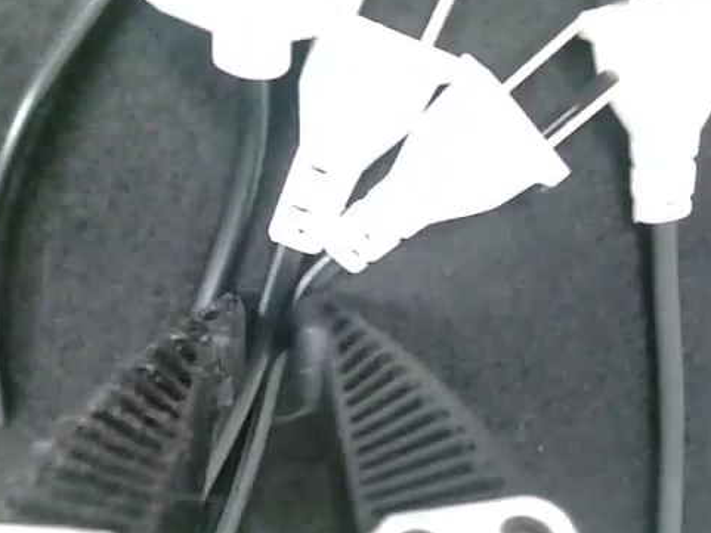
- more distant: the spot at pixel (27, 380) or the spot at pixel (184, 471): the spot at pixel (27, 380)
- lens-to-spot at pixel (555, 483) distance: 5.6 in
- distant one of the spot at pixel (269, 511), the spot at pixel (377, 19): the spot at pixel (269, 511)
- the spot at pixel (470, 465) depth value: 3.5 in
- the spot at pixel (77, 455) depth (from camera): 3.4 in
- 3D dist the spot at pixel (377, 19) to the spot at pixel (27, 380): 3.5 in
